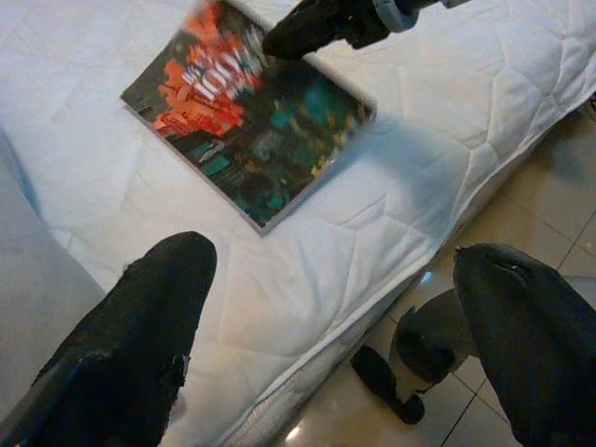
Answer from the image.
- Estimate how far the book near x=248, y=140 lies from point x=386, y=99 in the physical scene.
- approximately 7.1 in
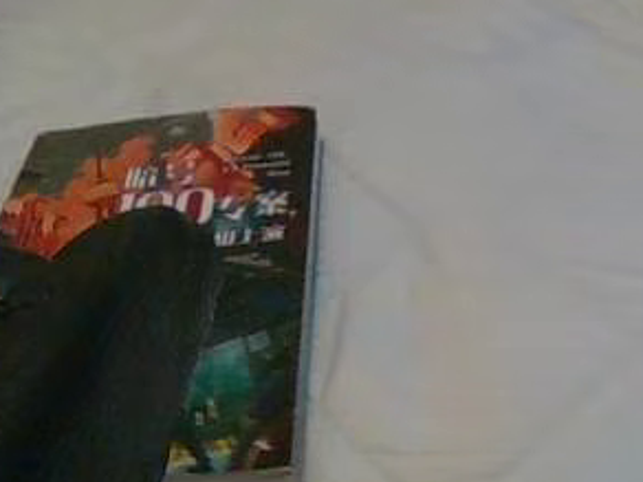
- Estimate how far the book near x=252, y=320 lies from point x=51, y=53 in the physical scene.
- approximately 11.1 in
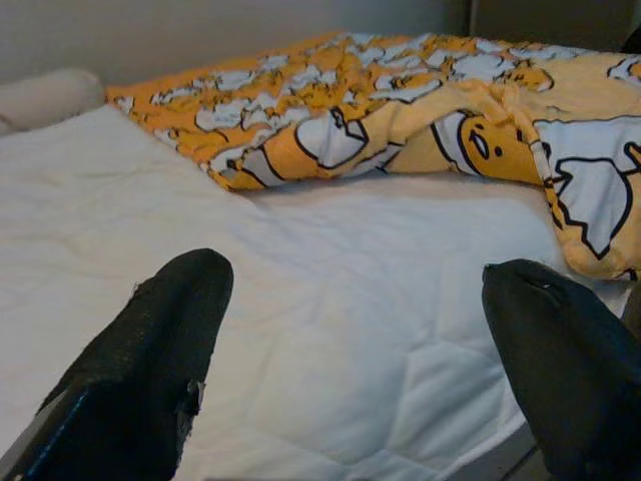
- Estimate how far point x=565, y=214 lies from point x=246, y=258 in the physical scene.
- approximately 14.2 in
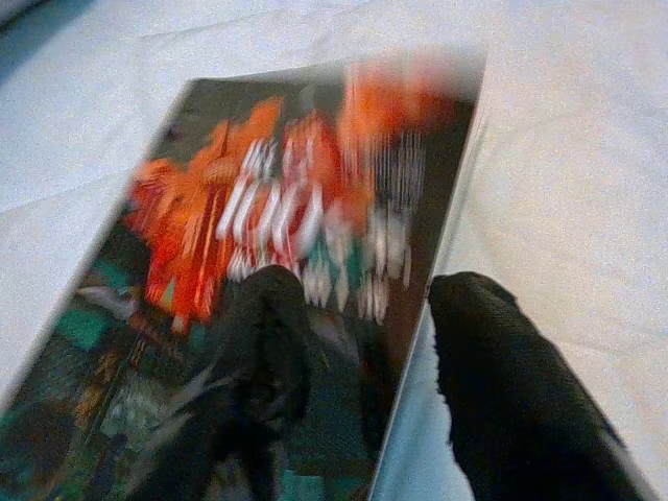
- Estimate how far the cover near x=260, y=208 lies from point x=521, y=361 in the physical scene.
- approximately 5.2 in
